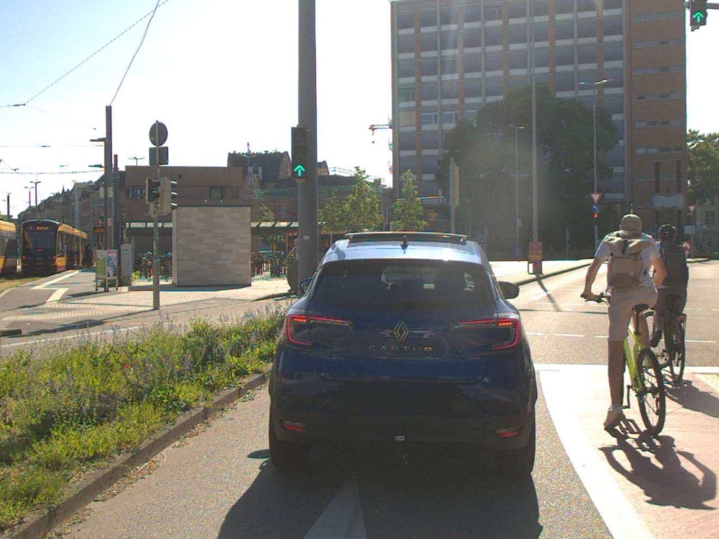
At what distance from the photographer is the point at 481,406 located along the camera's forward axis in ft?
17.5

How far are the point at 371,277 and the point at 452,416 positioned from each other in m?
0.98

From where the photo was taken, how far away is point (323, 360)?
5.44 metres

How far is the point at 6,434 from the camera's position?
623cm

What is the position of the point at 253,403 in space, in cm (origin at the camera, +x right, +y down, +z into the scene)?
(-101, 122, 840)

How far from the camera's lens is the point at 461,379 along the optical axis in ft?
17.5

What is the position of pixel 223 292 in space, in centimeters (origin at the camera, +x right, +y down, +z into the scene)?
(-419, 68, 2700)

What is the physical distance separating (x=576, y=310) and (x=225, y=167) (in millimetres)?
53219

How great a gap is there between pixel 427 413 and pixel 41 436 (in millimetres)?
2846

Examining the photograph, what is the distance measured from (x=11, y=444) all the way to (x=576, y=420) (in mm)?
4641

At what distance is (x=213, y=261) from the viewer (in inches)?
1270

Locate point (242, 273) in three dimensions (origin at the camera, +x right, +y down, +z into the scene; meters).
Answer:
(-4.34, 0.15, 32.52)

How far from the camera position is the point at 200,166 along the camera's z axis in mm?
69181

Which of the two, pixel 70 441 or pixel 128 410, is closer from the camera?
pixel 70 441

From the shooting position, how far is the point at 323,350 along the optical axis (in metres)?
5.44

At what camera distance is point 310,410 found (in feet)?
17.8

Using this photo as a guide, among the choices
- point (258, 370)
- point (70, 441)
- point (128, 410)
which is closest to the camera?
point (70, 441)

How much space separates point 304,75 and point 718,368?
7585 mm

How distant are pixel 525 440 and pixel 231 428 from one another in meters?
2.92

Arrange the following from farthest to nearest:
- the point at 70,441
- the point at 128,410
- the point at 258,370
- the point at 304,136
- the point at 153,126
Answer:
1. the point at 153,126
2. the point at 304,136
3. the point at 258,370
4. the point at 128,410
5. the point at 70,441

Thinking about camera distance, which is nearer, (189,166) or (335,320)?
(335,320)

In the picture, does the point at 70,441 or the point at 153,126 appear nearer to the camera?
the point at 70,441

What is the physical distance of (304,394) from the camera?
5.48 meters
